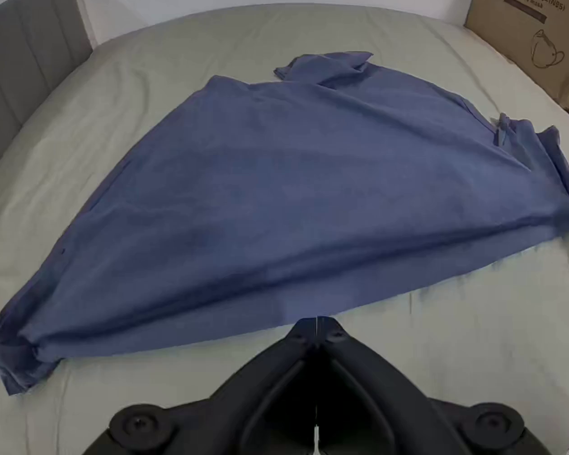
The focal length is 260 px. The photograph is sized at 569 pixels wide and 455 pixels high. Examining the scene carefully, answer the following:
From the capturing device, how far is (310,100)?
0.29 m

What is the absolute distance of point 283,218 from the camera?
0.21 metres

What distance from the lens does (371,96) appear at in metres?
0.30

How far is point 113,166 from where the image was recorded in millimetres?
262

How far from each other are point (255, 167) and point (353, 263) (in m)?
0.12

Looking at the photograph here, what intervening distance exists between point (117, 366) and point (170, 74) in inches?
17.37

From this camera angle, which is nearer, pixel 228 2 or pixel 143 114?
pixel 143 114

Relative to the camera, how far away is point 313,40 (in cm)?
42.8

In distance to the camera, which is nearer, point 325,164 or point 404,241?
point 404,241

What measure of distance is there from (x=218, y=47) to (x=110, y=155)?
32.1 cm

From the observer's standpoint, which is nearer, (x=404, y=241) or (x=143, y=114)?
(x=404, y=241)

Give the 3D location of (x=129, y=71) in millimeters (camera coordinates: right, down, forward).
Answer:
(-338, -317, 416)

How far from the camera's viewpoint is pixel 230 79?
0.33 meters

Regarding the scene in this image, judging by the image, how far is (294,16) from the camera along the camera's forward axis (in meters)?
0.54

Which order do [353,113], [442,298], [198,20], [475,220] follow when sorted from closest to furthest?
[442,298] < [475,220] < [353,113] < [198,20]

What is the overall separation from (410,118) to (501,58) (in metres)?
0.70

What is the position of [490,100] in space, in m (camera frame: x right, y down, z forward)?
(0.369, -0.231, 0.325)

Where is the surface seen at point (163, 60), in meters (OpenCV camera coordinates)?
(-0.259, -0.334, 0.421)

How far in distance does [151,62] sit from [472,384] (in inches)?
27.34

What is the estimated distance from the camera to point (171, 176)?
0.791 ft

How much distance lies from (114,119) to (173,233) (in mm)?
262

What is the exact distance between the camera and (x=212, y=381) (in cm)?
15.5

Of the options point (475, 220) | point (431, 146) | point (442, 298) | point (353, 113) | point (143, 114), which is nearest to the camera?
point (442, 298)
